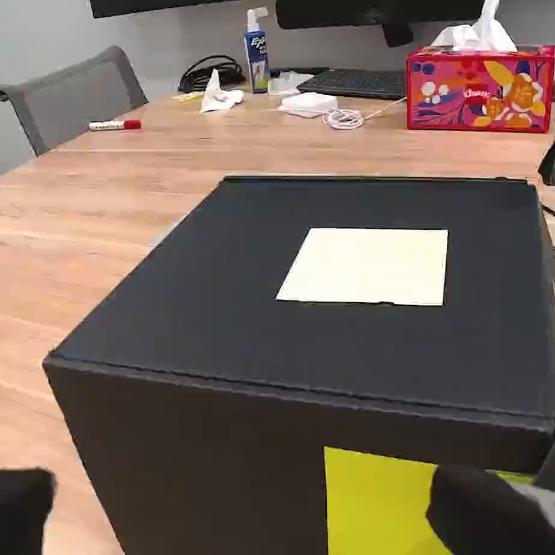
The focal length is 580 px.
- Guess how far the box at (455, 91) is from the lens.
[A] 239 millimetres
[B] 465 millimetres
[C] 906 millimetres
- C
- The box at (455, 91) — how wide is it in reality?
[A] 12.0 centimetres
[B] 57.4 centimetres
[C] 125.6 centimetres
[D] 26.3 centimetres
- A
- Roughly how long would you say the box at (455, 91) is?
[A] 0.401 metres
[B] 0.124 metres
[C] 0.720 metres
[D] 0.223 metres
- D
